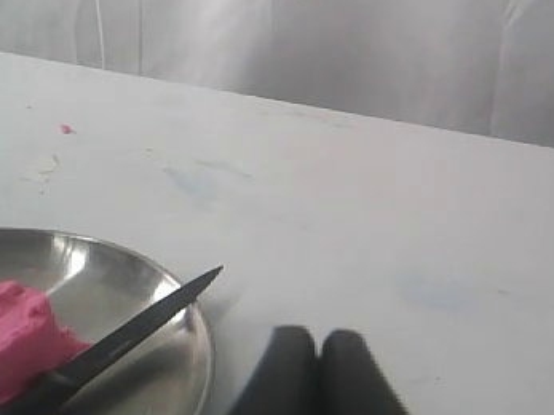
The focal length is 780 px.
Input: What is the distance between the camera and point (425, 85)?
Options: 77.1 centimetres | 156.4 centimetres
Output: 77.1 centimetres
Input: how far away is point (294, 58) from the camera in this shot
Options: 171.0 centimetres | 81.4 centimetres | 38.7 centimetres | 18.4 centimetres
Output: 81.4 centimetres
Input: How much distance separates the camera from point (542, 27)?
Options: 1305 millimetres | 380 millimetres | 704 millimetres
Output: 704 millimetres
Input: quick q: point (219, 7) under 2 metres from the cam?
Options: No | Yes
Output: Yes
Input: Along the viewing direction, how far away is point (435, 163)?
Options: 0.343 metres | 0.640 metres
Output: 0.640 metres
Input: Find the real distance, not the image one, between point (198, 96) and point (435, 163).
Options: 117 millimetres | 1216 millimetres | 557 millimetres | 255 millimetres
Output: 255 millimetres
